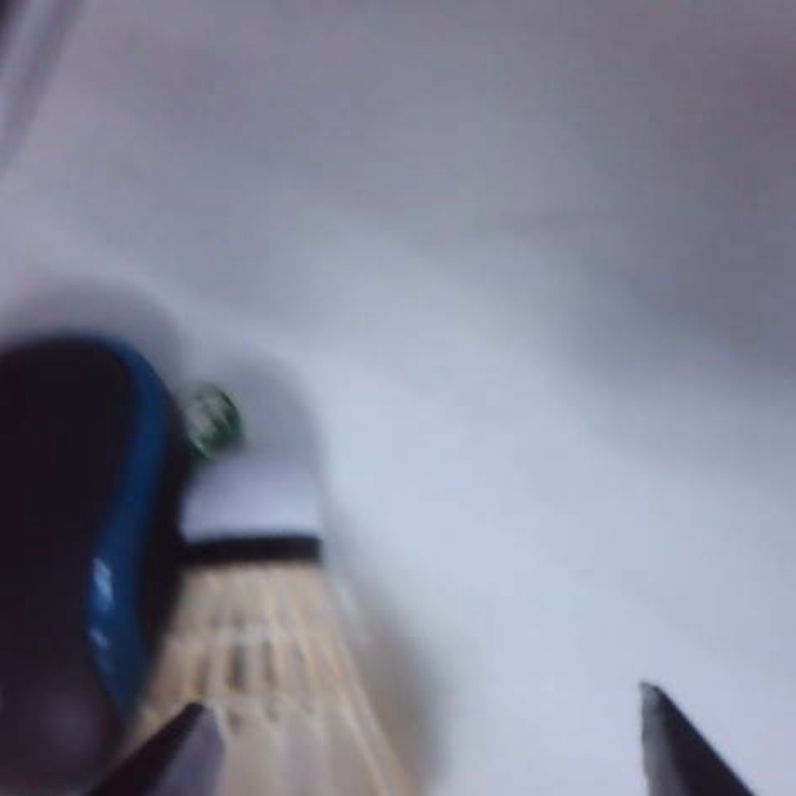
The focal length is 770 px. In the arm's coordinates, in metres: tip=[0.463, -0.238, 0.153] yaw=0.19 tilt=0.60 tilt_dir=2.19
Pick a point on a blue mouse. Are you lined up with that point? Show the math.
Blue mouse: pixel (46, 561)
Spot straight below the gripper: (541, 605)
Gap right in the image ≈ -0.084 m
Gap up in the image ≈ 0.010 m
Image right, in the arm's axes = (cos(yaw), sin(yaw)) = (cos(0.19), sin(0.19)) = (0.982, 0.189)
Image up, in the arm's axes = (-sin(yaw), cos(yaw)) = (-0.189, 0.982)
Move = gap right * image right + gap up * image up = -0.084 * (0.982, 0.189) + 0.010 * (-0.189, 0.982) = (-0.084, -0.006) m
New position = tip + move = (0.463, -0.238) + (-0.084, -0.006) = (0.379, -0.244) m
Length of the move = sqrt((-0.084)^2 + (-0.006)^2) = 0.084 m
Lined up (within 0.02 m)? 0.084 >= 0.02, so no
